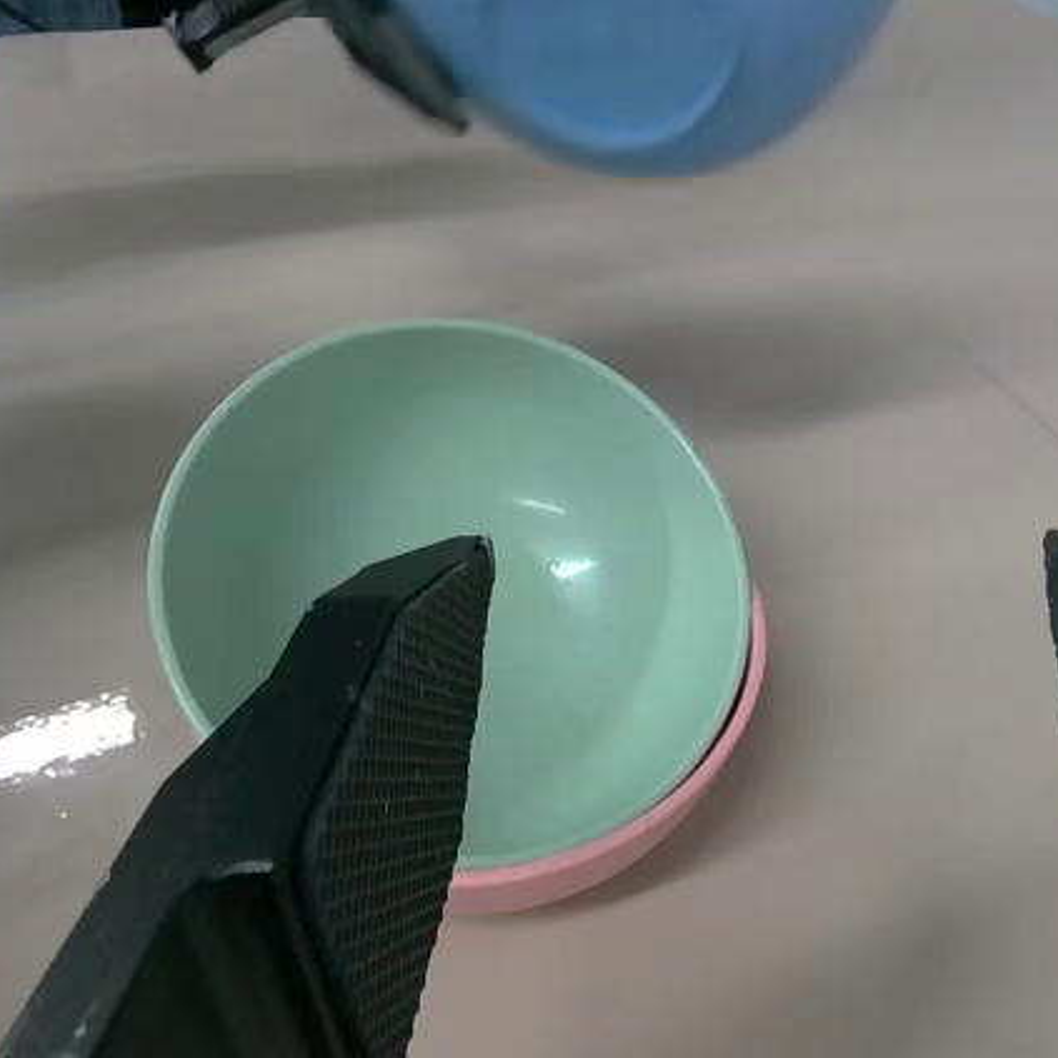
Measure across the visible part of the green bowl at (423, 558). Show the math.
Real span ≈ 13.2 cm
Edge pixels: (193, 439), (725, 716)
Span in the image = √((725 - 193)² + (716 - 439)²) = 600 px
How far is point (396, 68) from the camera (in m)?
0.26
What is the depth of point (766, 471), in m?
0.36
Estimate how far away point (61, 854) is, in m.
0.24
